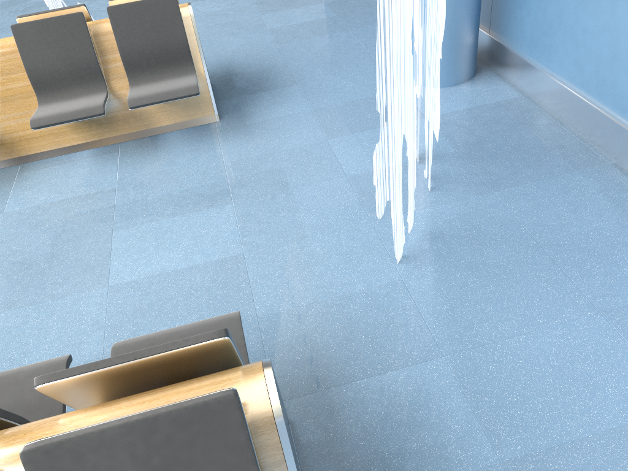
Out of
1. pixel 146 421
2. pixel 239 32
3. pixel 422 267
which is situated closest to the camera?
pixel 146 421

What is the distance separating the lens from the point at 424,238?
2918 mm

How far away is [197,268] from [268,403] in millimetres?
1678

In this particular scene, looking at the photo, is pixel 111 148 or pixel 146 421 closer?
pixel 146 421

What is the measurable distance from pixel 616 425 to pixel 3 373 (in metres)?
2.27

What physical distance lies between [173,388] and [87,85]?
10.5 feet

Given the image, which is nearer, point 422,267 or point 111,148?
point 422,267

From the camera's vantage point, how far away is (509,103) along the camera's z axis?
391cm

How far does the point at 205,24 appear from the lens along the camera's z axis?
6.04m

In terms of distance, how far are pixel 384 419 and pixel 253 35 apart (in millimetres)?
4541

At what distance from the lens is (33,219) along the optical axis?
137 inches

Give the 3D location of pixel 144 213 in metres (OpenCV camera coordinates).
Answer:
(-1.06, -0.14, 3.39)

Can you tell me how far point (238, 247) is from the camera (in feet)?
9.96

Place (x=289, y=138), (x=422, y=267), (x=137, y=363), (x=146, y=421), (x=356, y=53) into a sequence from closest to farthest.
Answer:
1. (x=146, y=421)
2. (x=137, y=363)
3. (x=422, y=267)
4. (x=289, y=138)
5. (x=356, y=53)

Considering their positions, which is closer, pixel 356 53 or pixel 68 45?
pixel 68 45

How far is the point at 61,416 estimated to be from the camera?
1.39 meters

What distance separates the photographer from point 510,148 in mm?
3475

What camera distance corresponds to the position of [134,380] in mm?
1476

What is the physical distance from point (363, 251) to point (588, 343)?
1.14 m

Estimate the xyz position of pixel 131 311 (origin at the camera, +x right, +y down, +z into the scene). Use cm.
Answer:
(-92, 39, 274)

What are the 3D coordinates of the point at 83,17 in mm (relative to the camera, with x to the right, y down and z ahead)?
(-1603, -1518, 3786)

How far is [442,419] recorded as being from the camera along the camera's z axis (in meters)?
2.10

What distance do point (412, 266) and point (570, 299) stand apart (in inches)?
29.0
